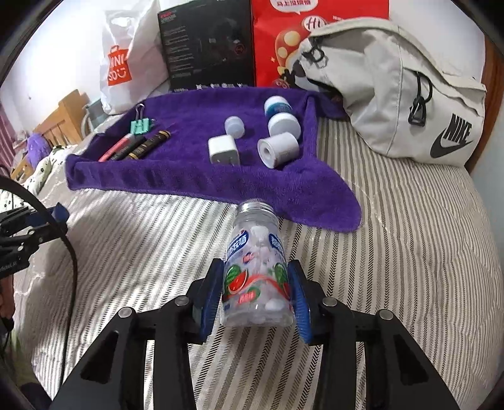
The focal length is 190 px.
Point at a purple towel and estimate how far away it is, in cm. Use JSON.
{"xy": [195, 180], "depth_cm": 15.8}
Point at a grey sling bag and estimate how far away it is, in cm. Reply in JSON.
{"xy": [400, 91], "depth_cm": 13.6}
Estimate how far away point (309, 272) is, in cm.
13.2
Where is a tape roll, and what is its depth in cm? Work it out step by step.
Location: (277, 149)
Opposite edges: (259, 156), (298, 143)
Apparent size = √((298 - 259)² + (156 - 143)²) = 41 px
Actual size ≈ 4.0 cm
Depth = focal length · actual size / apparent size = 190 · 4.0 / 41 = 18.5 cm
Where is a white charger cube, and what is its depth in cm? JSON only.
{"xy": [222, 150], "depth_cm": 17.2}
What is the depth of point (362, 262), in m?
0.13
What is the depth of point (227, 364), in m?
0.10
